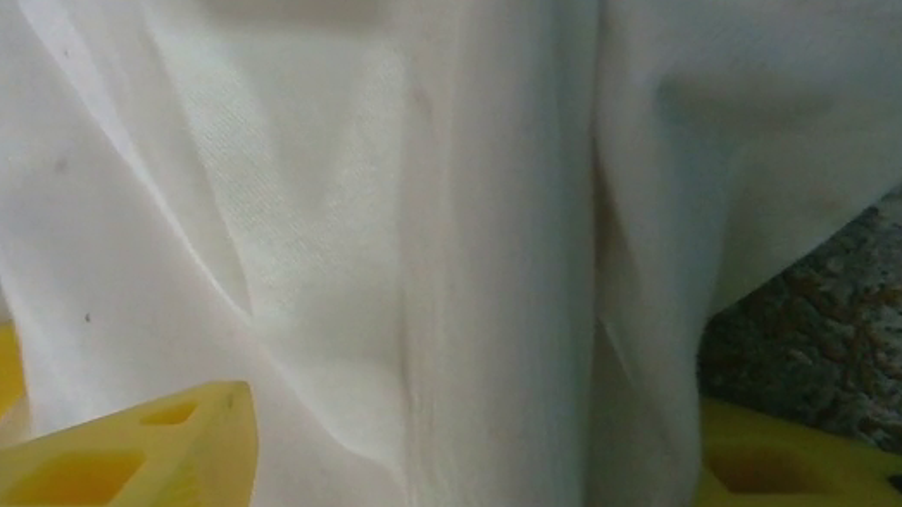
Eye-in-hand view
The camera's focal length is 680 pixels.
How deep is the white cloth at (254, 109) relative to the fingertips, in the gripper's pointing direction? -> 3.4 centimetres
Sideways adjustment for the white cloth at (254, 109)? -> Left 2.7 centimetres
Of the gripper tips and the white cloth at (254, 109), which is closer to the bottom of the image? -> The gripper tips
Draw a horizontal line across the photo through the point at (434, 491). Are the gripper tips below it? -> No
